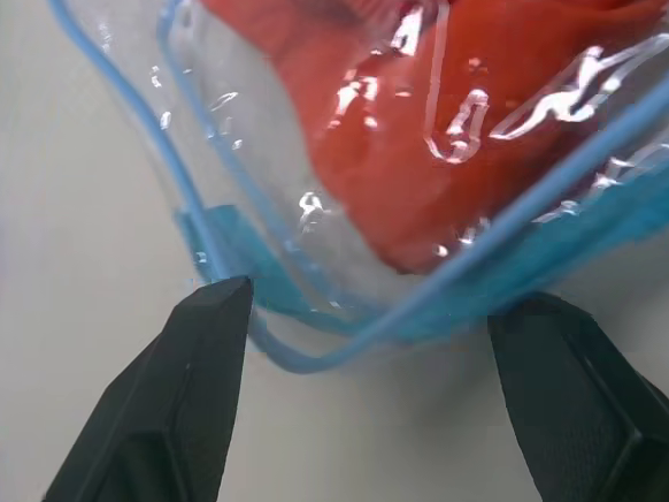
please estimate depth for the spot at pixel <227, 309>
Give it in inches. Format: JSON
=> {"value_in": 3.2}
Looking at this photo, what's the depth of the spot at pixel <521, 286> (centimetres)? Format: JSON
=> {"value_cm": 7.8}
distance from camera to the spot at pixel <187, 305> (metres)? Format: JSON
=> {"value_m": 0.079}
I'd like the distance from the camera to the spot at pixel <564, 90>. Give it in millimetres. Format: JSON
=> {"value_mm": 72}
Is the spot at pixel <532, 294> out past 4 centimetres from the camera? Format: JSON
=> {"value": true}
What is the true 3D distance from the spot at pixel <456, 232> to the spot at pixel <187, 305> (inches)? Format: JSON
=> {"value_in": 1.9}
